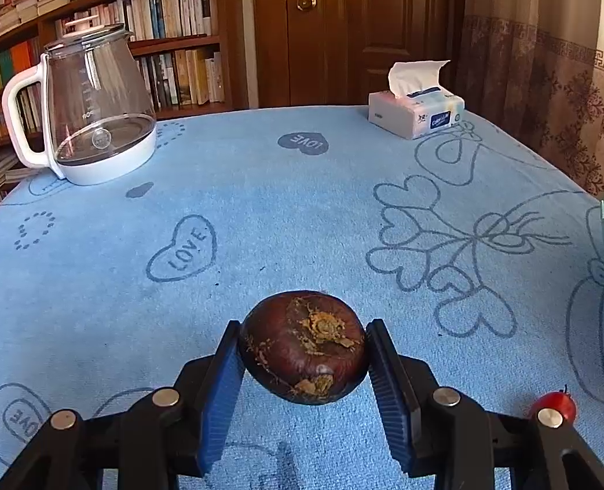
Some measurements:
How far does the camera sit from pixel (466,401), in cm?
7.3
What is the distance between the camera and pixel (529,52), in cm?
74.2
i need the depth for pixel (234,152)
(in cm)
42.6
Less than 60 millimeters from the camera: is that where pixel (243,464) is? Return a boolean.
false
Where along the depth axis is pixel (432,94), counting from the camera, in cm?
46.6
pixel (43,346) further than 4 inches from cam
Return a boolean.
true
